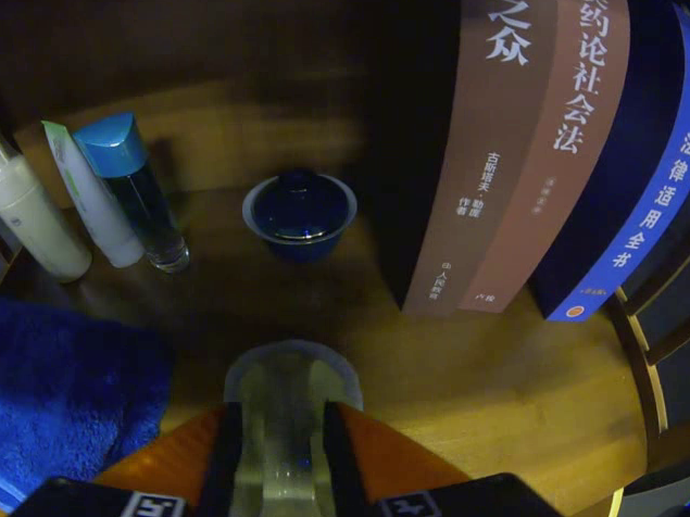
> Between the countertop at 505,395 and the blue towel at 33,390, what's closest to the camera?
The blue towel.
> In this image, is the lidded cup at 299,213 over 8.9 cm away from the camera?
Yes.
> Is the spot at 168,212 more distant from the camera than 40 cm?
No.
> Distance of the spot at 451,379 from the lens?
About 19.9 cm.
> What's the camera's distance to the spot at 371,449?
About 9.9 cm.
